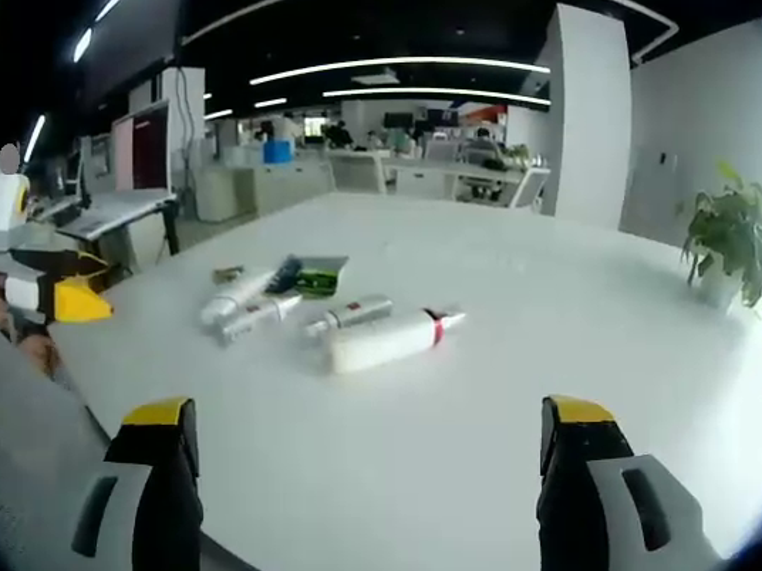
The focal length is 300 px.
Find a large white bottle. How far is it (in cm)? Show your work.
Location: (384, 340)
Endpoints: (392, 317), (402, 357)
Size in the image = √((402 - 392)² + (357 - 317)²) = 41 px
True size ≈ 4.6 cm
Depth = focal length · true size / size in the image = 300 · 4.6 / 41 = 33.7 cm
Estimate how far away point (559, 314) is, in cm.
39.0
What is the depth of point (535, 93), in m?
4.38
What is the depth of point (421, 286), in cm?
48.1
